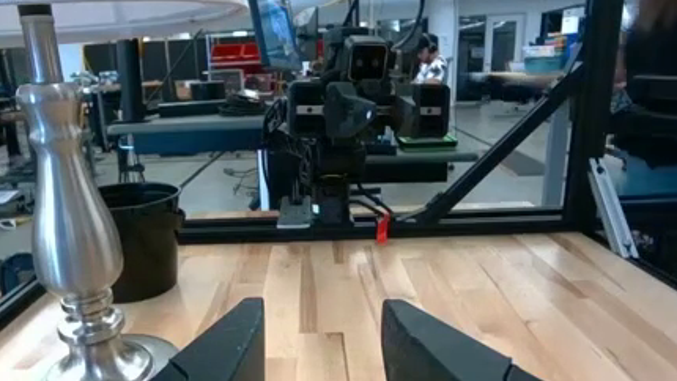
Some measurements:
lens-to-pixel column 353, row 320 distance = 20 inches
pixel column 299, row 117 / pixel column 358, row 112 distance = 3 inches
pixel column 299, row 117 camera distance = 23 inches
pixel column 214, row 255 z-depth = 28 inches
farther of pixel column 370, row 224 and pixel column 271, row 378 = pixel column 370, row 224
